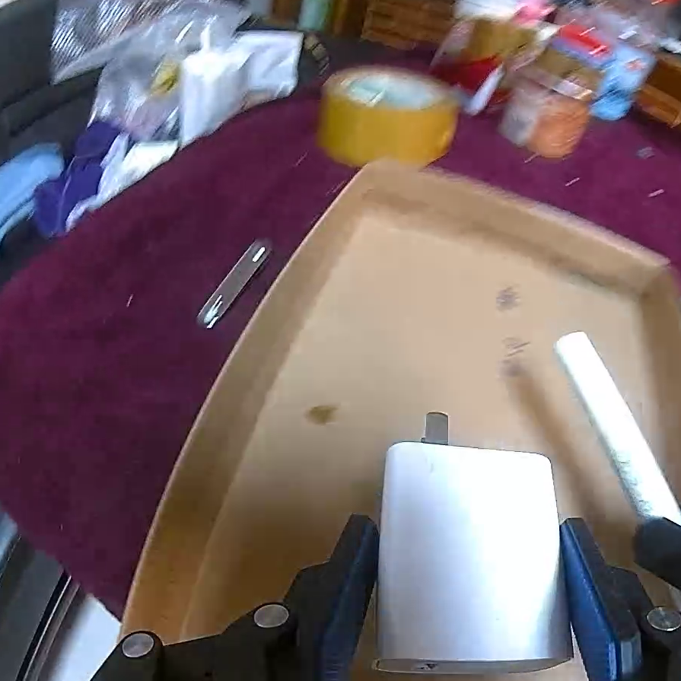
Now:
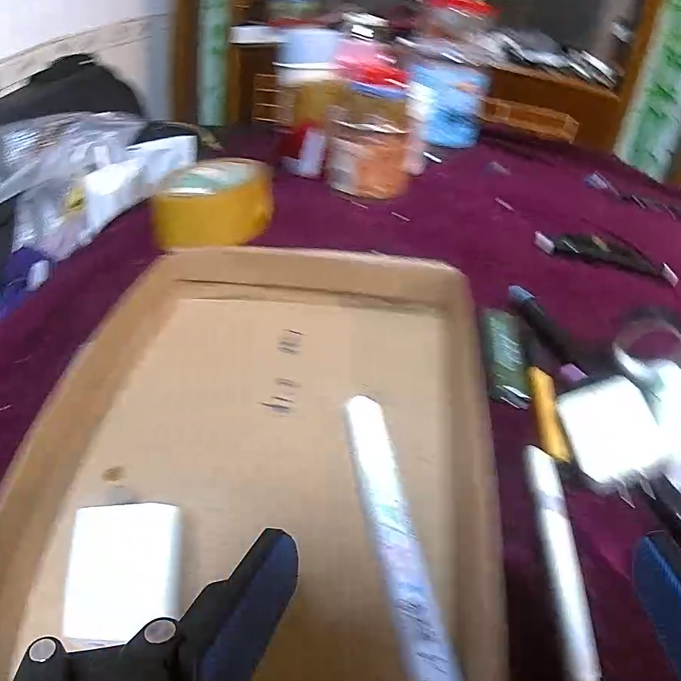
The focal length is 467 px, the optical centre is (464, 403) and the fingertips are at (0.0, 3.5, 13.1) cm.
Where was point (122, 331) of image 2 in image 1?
[321, 246]
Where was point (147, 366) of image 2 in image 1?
[332, 288]
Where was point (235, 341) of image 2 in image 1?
[430, 278]
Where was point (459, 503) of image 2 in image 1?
out of view
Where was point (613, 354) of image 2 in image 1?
out of view
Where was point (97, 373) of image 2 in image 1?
[295, 292]
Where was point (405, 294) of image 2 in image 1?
[618, 275]
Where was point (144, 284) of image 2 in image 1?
[348, 196]
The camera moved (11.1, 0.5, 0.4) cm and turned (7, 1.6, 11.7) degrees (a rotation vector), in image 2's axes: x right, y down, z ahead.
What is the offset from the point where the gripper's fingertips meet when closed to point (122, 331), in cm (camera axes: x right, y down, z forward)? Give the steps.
Match in image 1: (321, 246)
Lens distortion: too large to triangulate
Depth ≈ 21.9 cm
Right of the camera ≈ -20.2 cm
Down from the camera ≈ -4.2 cm
Offset = (right, down, depth) - fingertips = (-20.2, -4.2, 21.9) - (0.0, 3.5, 13.1) = (-20.2, -7.7, 8.8) cm
Is that point where the fingertips would close? no
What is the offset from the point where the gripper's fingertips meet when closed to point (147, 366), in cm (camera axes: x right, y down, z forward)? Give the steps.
Match in image 1: (332, 288)
Lens distortion: too large to triangulate
Depth ≈ 23.4 cm
Right of the camera ≈ -19.1 cm
Down from the camera ≈ -2.2 cm
Offset = (right, down, depth) - fingertips = (-19.1, -2.2, 23.4) - (0.0, 3.5, 13.1) = (-19.1, -5.7, 10.3) cm
Is that point where the fingertips would close? no
